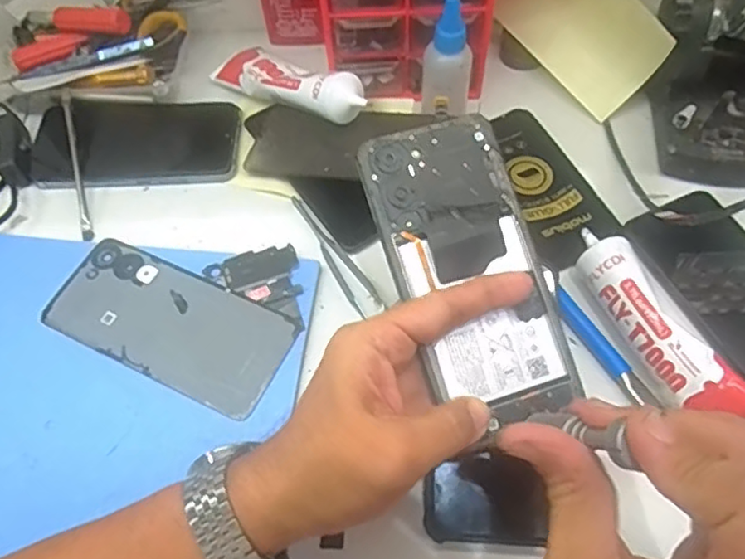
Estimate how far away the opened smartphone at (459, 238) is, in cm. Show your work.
Edges: (417, 127), (519, 421)
Actual span across the view ≈ 16.1 cm
Span in the image = √((519 − 417)² + (421 − 127)²) = 311 px
Focal length ≈ 620 px
Distance from the camera = focal length × actual span ÷ span in the image = 620 × 16.1 ÷ 311 = 32.1 cm
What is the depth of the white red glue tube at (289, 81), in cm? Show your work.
Edges: (224, 61), (366, 105)
Actual span across the view ≈ 11.7 cm
Span in the image = √((366 − 224)² + (105 − 61)²) = 149 px
Distance from the camera = focal length × actual span ÷ span in the image = 620 × 11.7 ÷ 149 = 48.7 cm
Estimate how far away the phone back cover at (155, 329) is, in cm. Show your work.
Edges: (72, 273), (275, 376)
Actual span across the view ≈ 14.8 cm
Span in the image = √((275 − 72)² + (376 − 273)²) = 228 px
Distance from the camera = focal length × actual span ÷ span in the image = 620 × 14.8 ÷ 228 = 40.2 cm
